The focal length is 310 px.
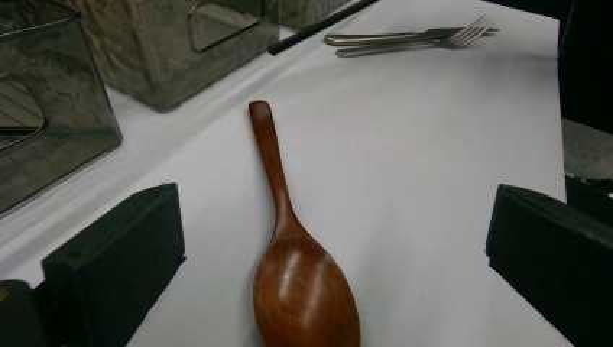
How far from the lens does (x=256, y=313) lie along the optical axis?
12.6 centimetres

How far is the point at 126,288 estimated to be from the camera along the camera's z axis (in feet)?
0.21

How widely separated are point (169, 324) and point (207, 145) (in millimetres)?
111

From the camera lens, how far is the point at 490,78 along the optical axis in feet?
1.02

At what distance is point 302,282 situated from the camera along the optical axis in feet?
0.43

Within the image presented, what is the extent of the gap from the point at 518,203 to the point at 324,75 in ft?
0.76

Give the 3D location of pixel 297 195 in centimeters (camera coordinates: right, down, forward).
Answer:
(-0.6, 1.3, 18.5)

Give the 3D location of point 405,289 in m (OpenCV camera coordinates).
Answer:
(0.048, 0.057, 0.152)

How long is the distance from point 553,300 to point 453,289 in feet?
0.32

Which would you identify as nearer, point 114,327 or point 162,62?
point 114,327

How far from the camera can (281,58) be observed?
0.963 ft

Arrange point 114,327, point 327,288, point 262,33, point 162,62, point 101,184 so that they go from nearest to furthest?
1. point 114,327
2. point 327,288
3. point 101,184
4. point 162,62
5. point 262,33

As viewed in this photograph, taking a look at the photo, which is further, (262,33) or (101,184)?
(262,33)

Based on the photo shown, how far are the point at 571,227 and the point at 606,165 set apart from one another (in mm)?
1351

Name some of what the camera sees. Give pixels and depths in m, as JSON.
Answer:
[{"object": "spoon", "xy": [295, 276], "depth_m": 0.132}, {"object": "metal fork", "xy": [457, 39], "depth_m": 0.352}]

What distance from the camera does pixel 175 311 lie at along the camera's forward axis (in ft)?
0.44

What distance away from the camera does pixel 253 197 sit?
181mm

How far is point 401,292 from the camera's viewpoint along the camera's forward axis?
0.496 feet
